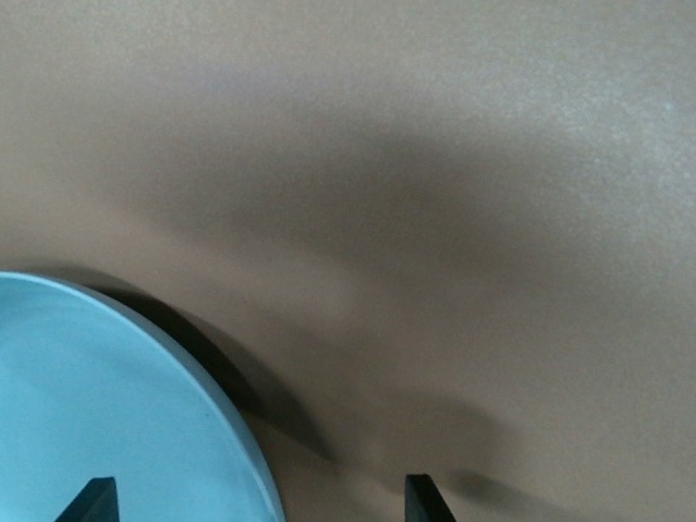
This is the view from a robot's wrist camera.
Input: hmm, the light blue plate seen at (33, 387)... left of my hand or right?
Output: It's left for the light blue plate seen at (33, 387).
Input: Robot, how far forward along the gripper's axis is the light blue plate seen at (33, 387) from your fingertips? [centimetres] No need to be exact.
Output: Still 5 cm.
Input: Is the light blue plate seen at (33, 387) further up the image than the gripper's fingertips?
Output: Yes.
